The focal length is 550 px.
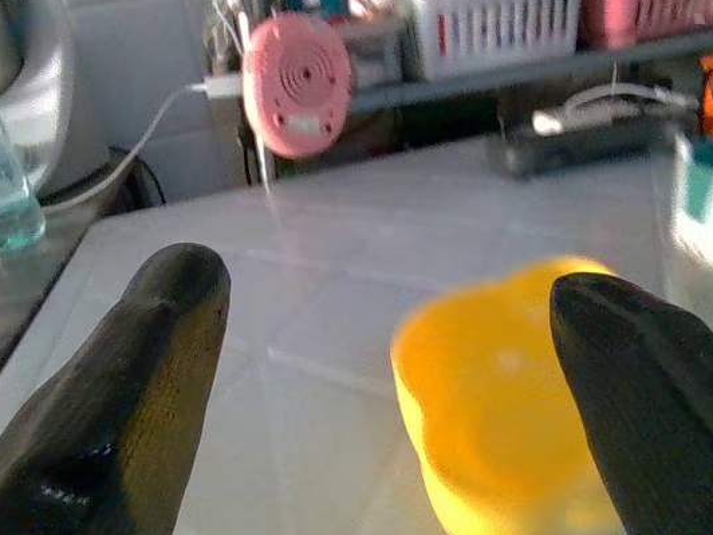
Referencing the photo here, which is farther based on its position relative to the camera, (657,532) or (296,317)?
(296,317)

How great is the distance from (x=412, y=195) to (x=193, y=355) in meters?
0.44

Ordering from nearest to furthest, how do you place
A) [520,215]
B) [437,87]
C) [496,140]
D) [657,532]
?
[657,532]
[520,215]
[496,140]
[437,87]

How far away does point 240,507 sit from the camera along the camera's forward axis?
21.2cm

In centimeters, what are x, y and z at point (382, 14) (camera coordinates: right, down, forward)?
(3.1, -30.3, 64.0)

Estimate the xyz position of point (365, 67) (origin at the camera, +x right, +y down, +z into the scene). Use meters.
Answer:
(0.010, -0.229, 0.618)

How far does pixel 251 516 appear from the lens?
0.21m

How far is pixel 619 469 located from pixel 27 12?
81.1 cm

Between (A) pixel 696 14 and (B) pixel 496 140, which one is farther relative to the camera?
(A) pixel 696 14

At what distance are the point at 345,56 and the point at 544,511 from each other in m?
0.52

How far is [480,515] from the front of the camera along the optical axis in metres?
0.14

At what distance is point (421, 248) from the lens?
1.313 ft

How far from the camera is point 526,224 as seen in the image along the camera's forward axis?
411 mm

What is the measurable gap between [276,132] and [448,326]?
365mm

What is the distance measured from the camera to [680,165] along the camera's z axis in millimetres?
234

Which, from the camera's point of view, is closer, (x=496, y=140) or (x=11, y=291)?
(x=11, y=291)

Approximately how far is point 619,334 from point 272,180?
1.844 ft

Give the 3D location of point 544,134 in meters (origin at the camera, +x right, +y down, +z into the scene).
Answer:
(0.171, -0.120, 0.489)

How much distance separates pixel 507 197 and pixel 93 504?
0.45 meters

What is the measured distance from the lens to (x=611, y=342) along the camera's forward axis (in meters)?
0.08

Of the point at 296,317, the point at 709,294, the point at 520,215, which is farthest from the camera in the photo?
the point at 520,215

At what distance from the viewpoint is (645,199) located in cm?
42.8

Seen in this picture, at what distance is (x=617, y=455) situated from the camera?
0.08 meters
